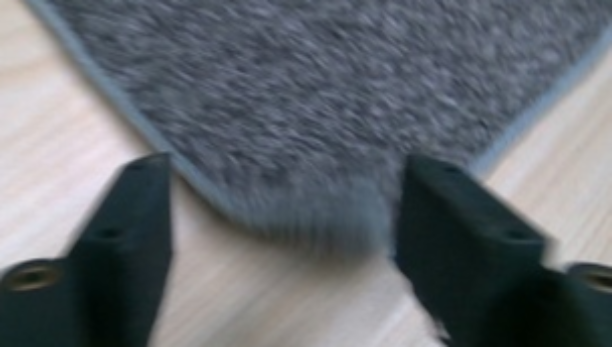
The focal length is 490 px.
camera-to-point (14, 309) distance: 5.8 centimetres
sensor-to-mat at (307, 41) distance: 19.6 centimetres
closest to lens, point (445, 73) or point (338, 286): point (338, 286)
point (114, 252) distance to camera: 6.8 centimetres
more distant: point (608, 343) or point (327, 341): point (327, 341)
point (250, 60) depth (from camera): 18.5 centimetres
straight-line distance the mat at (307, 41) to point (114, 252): 14.6 centimetres
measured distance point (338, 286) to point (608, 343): 9.2 centimetres
